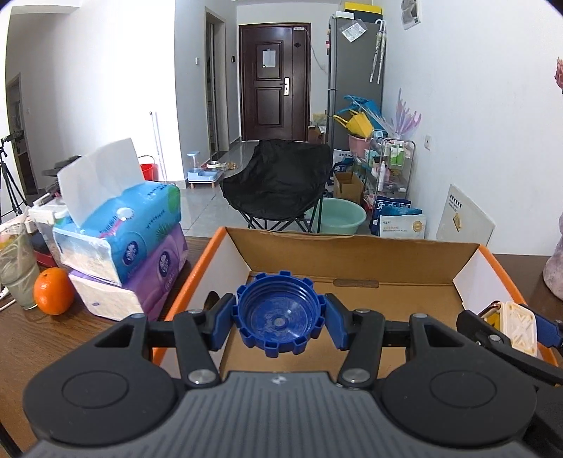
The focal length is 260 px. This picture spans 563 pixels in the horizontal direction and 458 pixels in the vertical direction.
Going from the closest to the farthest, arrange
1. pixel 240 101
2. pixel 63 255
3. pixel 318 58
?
pixel 63 255
pixel 318 58
pixel 240 101

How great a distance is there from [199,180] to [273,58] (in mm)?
2580

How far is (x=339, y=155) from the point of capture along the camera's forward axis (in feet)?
8.24

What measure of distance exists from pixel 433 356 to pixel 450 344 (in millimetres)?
19

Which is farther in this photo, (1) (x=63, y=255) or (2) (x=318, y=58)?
(2) (x=318, y=58)

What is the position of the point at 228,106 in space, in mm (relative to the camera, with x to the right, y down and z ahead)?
(-741, -1837, 3412)

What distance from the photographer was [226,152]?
3530 mm

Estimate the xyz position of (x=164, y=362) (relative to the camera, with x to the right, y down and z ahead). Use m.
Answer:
(-0.078, 0.086, 0.152)

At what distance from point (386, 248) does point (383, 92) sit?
2.55m

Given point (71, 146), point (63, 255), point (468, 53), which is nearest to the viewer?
point (63, 255)

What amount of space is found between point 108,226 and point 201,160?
114.20 inches

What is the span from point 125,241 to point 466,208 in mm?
1230

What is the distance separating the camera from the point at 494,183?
2.474 ft

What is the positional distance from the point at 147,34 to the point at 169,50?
1.069ft

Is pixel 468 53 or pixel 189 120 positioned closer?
pixel 468 53

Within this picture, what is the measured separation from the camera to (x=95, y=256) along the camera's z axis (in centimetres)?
19.6

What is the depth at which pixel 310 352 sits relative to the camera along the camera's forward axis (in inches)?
9.03

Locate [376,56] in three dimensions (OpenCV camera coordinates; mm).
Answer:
(944, -1748, 2017)

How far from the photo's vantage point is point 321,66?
3476 millimetres

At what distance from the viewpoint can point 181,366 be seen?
0.207ft

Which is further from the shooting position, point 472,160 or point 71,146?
point 71,146

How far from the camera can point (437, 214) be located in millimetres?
1249

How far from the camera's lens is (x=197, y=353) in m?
0.07
